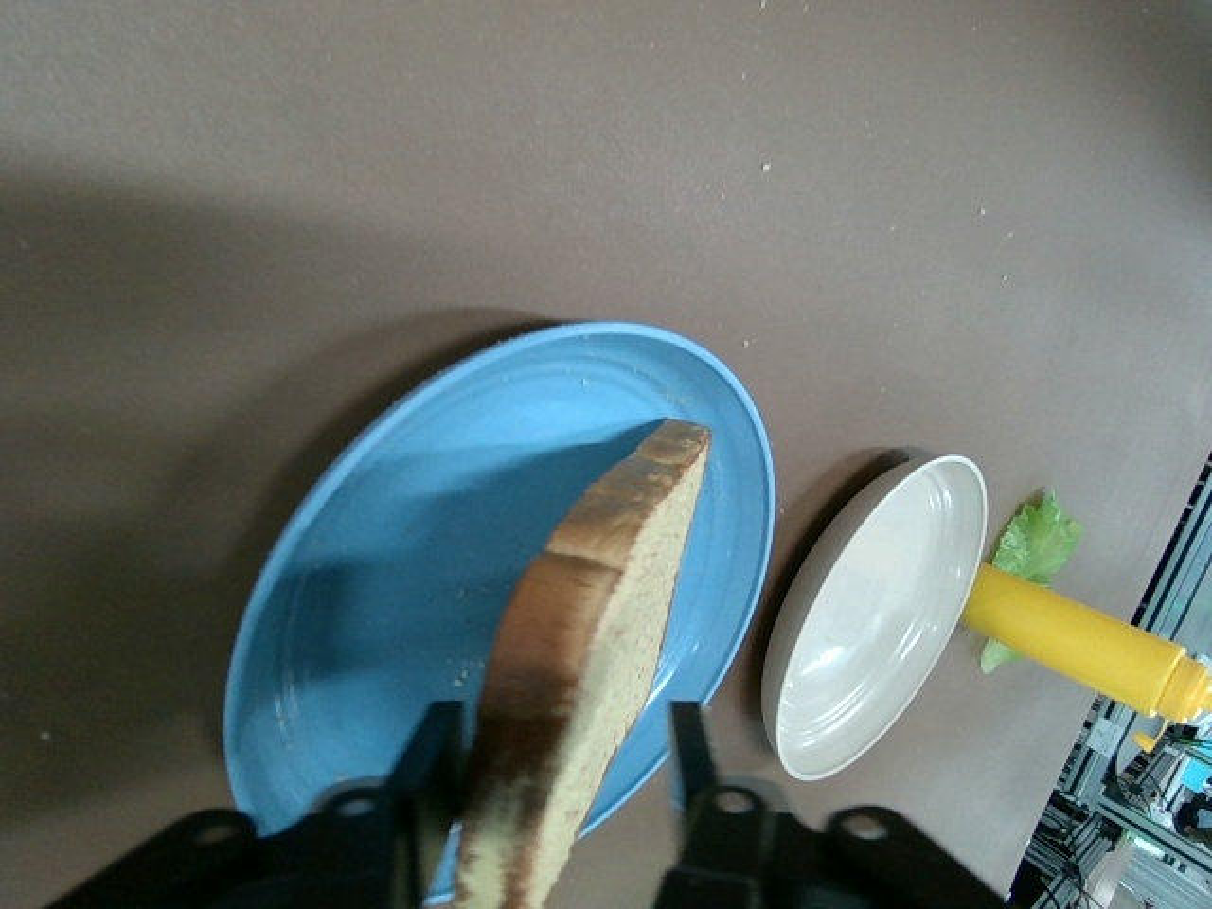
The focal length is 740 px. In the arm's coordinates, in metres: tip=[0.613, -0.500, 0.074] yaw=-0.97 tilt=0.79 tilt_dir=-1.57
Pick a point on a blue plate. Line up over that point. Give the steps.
Blue plate: at (396, 512)
Going straight down, the gripper lands at: (415, 587)
Gap right in the picture ~ -0.001 m
Gap up in the picture ~ 0.026 m
Picture right, in the arm's axes = (cos(yaw), sin(yaw)) = (cos(-0.97), sin(-0.97)) = (0.565, -0.825)
Picture up, in the arm's axes = (-sin(yaw), cos(yaw)) = (0.825, 0.565)
Move = gap right * picture right + gap up * picture up = -0.001 * (0.565, -0.825) + 0.026 * (0.825, 0.565) = (0.021, 0.016) m
New position = tip + move = (0.613, -0.500) + (0.021, 0.016) = (0.634, -0.484) m
Distance to move = sqrt(0.021**2 + 0.016**2) = 0.026 m
Lined up before the move (within 0.02 m)? 0.026 >= 0.02, so no
